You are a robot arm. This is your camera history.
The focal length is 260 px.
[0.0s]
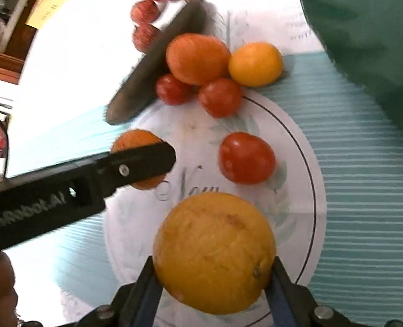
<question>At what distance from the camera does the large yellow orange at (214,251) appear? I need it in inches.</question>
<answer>3 inches.</answer>
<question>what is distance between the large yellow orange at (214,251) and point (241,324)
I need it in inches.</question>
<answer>4 inches.</answer>
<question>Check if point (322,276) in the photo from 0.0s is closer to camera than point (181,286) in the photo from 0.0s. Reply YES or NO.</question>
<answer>NO.</answer>
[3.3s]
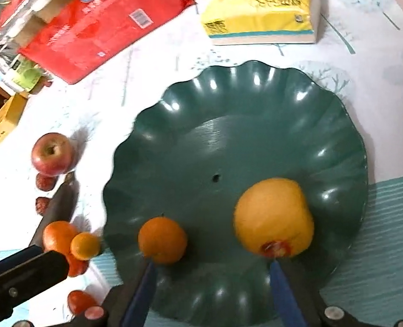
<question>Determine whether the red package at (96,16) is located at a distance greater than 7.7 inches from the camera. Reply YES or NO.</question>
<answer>YES.</answer>
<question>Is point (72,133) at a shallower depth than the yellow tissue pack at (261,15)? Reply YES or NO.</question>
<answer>NO.</answer>
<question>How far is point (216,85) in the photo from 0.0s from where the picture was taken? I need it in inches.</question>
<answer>7 inches.</answer>
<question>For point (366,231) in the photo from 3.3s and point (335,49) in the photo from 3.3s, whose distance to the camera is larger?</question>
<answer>Point (335,49) in the photo from 3.3s.</answer>
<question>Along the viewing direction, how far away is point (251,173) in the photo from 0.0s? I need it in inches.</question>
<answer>6 inches.</answer>
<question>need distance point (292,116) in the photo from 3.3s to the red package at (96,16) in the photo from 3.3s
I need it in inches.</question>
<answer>14 inches.</answer>
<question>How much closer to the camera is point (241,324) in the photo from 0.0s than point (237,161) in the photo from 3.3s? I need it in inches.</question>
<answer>3 inches.</answer>
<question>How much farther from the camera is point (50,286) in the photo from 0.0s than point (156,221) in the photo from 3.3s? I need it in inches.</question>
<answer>4 inches.</answer>
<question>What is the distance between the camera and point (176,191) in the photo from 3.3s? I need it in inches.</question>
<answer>10 inches.</answer>
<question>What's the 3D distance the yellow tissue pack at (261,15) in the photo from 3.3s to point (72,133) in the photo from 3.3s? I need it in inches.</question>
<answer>13 inches.</answer>
